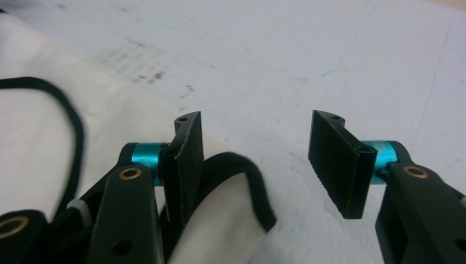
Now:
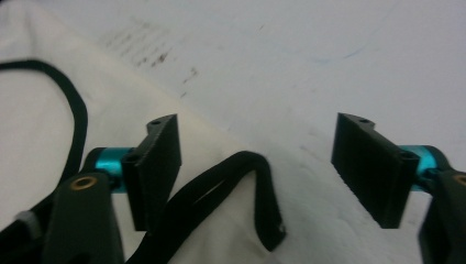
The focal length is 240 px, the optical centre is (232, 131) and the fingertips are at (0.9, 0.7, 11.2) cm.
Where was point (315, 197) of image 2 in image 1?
[304, 194]
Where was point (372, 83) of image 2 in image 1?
[344, 98]
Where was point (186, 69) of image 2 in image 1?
[182, 86]
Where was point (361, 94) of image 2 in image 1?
[336, 107]
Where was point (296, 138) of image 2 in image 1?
[284, 145]
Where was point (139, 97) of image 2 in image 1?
[138, 111]
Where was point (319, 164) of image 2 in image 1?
[305, 167]
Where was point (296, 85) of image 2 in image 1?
[281, 100]
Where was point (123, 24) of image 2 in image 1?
[118, 44]
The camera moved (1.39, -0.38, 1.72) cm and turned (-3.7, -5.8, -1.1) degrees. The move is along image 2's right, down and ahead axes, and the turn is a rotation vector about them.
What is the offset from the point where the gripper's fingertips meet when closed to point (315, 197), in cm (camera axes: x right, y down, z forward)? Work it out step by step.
Match in image 1: (304, 194)
Lens distortion: small
Without the rotation = (304, 194) rotated by (3.7, 5.8, 1.1) degrees = (329, 181)
Shift in y = 181 - 197 = -16 px
Pixels from centre = 181 - 131 = 50 px
Depth = (focal length · move down - pixels from centre · move ahead) / shift = (240 · (-0.38) - 50 · 1.72) / (-16) = (-91.2 - 86) / (-16) = -177.2 / (-16) = 11.1 cm
Right of the camera = (x - centre x) · depth / focal length = (315 - 232) · 11.1 / 240 = 3.8 cm
Down from the camera = (y - centre y) · depth / focal length = (197 - 131) · 11.1 / 240 = 3.1 cm
From the fingertips = (right, down, depth) - fingertips = (3.8, 3.1, 11.1) - (0.9, 0.7, 11.2) = (2.9, 2.4, -0.1) cm
If I closed now, would that point be between the fingertips? no
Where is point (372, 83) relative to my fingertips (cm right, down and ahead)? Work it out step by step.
Match in image 1: (344, 98)
Lens distortion: small
Without the rotation = (344, 98) rotated by (3.7, 5.8, 1.1) degrees = (377, 82)
Shift in x = 377 - 372 = 5 px, too small to triangulate
Estimated depth ≈ 15.3 cm
Right of the camera = (x - centre x) · depth / focal length = (372 - 232) · 15.3 / 240 = 8.9 cm
Down from the camera = (y - centre y) · depth / focal length = (83 - 131) · 15.3 / 240 = -3.1 cm
From the fingertips = (right, down, depth) - fingertips = (8.9, -3.1, 15.3) - (0.9, 0.7, 11.2) = (8.0, -3.8, 4.1) cm
If I closed now, would that point be between the fingertips? no
